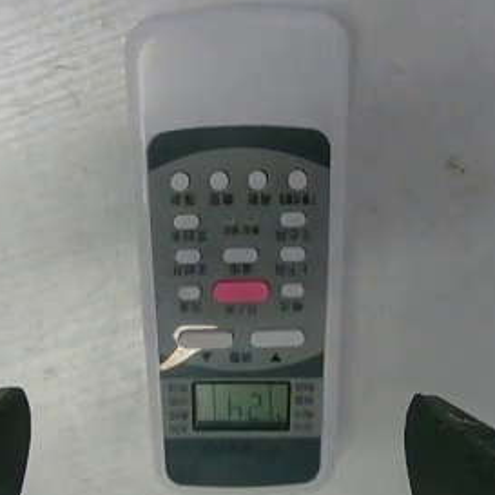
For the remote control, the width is 5.2 cm.
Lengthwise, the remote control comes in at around 12.9 cm.
